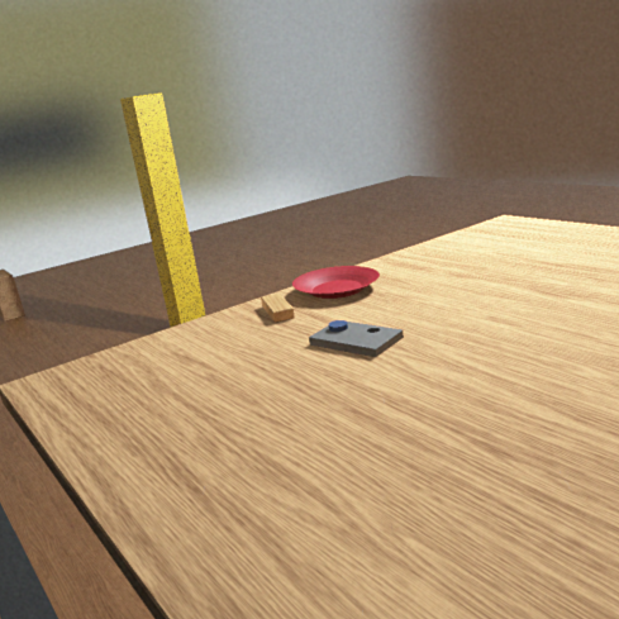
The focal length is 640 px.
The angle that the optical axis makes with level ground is 19°.
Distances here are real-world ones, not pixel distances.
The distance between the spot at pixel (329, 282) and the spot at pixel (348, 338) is 30.1 centimeters.
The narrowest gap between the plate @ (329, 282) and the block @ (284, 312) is 2.8 centimeters.
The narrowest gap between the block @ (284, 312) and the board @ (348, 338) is 9.2 centimeters.
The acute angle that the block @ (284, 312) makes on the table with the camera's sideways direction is 73°.
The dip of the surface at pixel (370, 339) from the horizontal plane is 2°.
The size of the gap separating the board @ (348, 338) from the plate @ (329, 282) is 10.6 centimeters.
